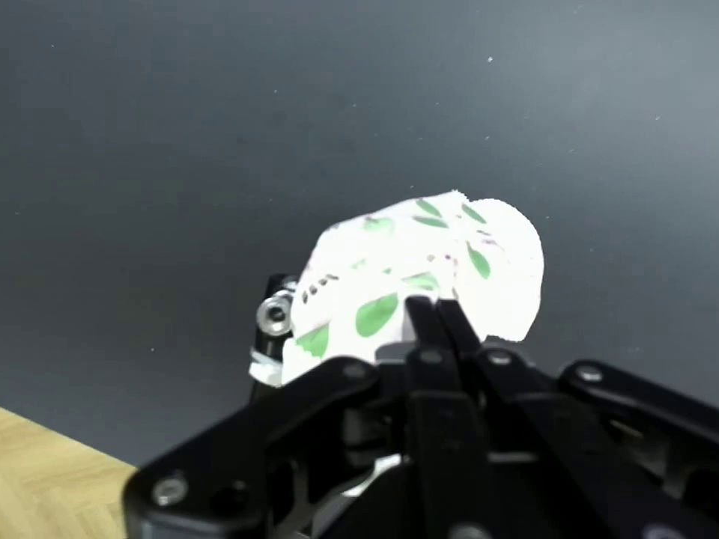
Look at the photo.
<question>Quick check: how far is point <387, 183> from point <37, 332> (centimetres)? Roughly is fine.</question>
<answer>approx 35 centimetres</answer>
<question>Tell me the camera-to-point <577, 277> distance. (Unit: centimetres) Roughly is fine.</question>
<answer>Its depth is about 49 centimetres.</answer>
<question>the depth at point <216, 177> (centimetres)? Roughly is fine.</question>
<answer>That's 46 centimetres.</answer>
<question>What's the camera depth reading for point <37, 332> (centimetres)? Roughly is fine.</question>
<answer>Point <37, 332> sits about 50 centimetres away.</answer>
